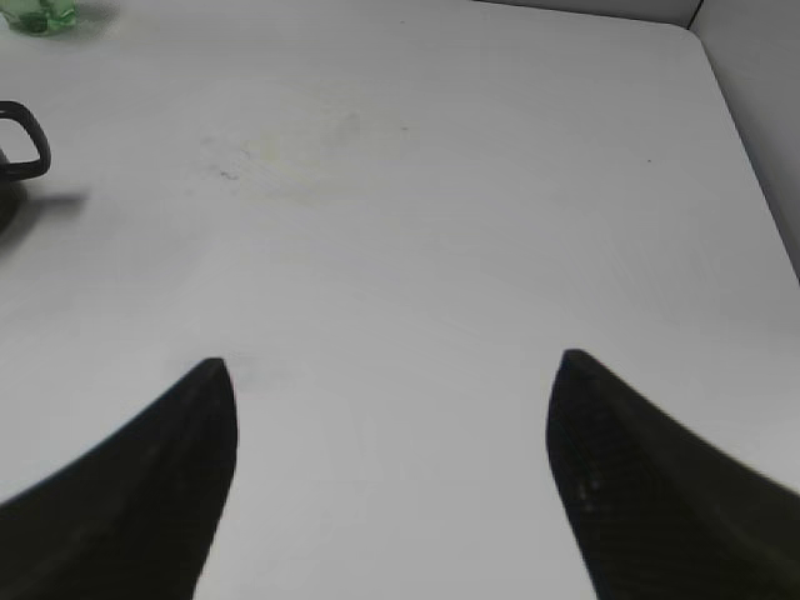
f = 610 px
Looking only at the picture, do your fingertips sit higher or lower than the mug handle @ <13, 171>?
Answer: lower
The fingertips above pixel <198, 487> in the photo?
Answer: yes
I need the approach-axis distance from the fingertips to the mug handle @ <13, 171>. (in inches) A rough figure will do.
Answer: 11 inches
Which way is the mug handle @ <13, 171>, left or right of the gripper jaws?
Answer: left
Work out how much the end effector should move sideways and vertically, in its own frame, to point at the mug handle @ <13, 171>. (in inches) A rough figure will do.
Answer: 9 inches to the left, 1 inch down
